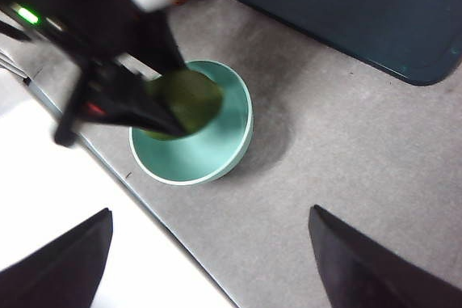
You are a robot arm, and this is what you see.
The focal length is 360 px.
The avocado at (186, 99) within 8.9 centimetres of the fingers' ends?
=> Nope
